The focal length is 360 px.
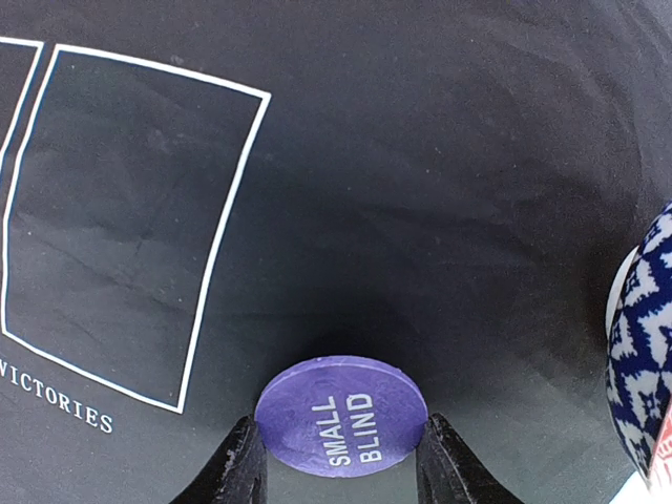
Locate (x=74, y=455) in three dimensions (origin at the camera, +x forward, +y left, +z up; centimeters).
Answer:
(9.1, 9.7, -7.5)

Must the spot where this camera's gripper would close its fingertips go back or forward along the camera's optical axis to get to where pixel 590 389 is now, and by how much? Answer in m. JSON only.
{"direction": "forward", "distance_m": 0.019}

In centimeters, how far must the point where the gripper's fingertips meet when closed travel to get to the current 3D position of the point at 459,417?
4.0

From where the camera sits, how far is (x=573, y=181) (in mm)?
96

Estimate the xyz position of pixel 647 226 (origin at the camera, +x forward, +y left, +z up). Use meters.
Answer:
(0.104, -0.121, 0.009)

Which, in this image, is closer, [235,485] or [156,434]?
[235,485]

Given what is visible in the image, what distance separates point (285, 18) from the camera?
0.258 feet

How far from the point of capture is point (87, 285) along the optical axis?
84 mm

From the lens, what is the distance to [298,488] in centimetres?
10.3

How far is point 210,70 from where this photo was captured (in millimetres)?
79

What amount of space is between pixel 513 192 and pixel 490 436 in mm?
84

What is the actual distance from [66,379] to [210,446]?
0.05m

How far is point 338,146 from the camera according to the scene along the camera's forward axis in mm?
86

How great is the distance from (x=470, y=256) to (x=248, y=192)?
0.06 metres

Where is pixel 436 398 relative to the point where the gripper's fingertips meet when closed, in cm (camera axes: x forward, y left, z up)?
(0.9, -2.9, 0.6)

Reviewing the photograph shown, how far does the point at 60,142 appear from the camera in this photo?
7.6cm

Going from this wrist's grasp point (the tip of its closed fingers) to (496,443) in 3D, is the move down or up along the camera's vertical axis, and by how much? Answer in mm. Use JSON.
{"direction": "down", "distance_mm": 19}

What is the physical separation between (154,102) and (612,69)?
0.15 meters

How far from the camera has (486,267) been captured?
9.6 centimetres

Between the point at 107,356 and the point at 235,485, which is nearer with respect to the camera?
the point at 235,485

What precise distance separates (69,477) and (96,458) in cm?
2.3

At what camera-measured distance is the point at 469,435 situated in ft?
0.35

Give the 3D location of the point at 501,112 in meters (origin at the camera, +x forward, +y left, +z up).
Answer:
(0.089, -0.046, 0.039)

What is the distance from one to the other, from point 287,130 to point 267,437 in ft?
0.26
